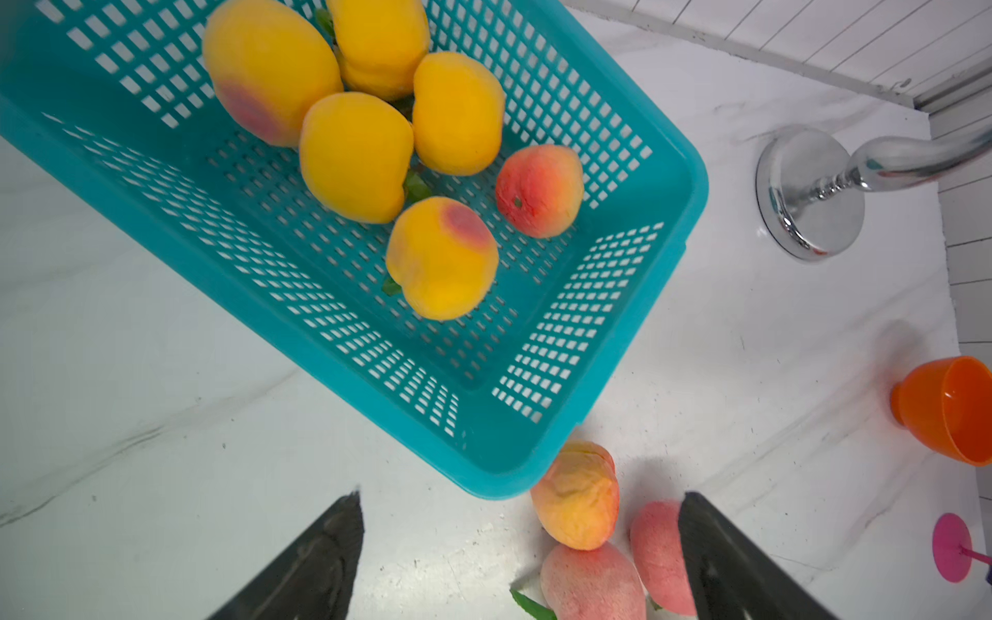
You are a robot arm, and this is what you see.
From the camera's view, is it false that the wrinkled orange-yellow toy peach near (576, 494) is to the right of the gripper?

no

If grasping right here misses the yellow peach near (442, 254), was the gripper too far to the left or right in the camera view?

right

